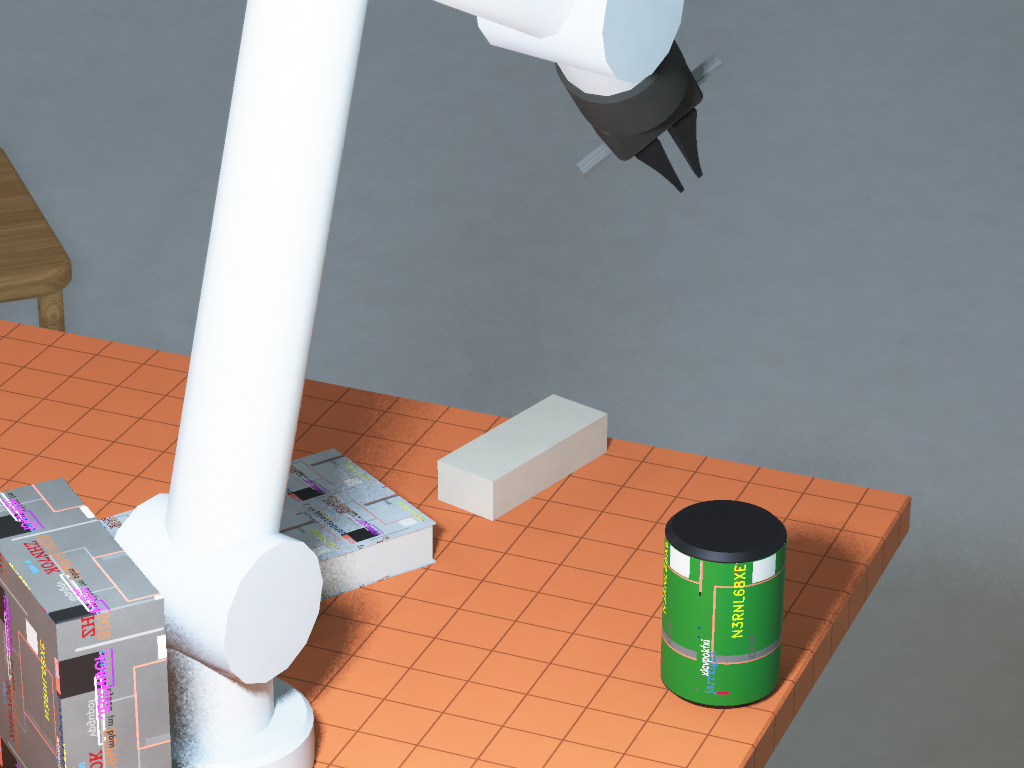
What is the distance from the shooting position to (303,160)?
179.1 centimetres

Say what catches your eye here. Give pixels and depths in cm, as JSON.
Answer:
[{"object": "can", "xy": [723, 603], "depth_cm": 195.6}]

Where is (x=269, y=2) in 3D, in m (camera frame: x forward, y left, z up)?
(1.776, 0.132, 0.208)

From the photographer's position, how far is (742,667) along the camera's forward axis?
197.8 centimetres

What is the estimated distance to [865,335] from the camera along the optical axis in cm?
450.9

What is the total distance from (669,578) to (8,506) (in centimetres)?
42.5

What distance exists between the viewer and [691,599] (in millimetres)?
1962

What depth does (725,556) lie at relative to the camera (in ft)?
6.378

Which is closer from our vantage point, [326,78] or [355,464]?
[326,78]

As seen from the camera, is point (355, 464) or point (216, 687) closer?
point (216, 687)

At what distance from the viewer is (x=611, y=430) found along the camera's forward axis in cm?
424.8

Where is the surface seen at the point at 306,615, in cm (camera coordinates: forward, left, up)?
(188.3, 11.9, -13.4)

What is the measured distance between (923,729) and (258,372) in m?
1.930

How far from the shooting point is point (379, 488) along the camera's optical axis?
2181 mm

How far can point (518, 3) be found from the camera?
1877 mm

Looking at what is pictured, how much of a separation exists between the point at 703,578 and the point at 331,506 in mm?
314

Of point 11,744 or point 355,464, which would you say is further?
point 355,464

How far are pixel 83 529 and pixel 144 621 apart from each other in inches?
3.40
